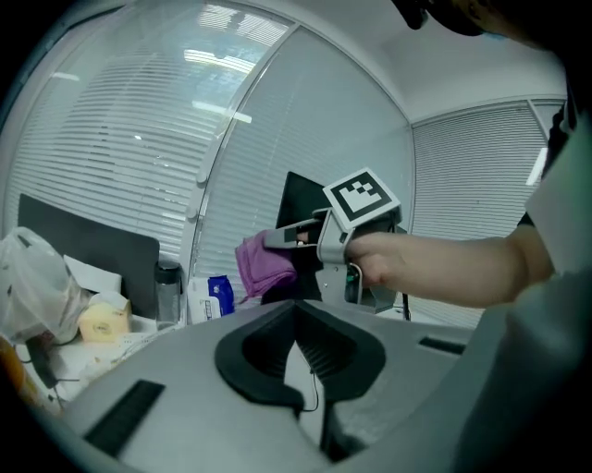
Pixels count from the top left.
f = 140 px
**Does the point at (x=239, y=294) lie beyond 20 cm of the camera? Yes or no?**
yes

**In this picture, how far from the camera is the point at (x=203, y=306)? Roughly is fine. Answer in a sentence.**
From the viewpoint of this photo, the point at (x=203, y=306) is 30 cm away.

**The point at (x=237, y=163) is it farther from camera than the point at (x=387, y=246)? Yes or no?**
yes

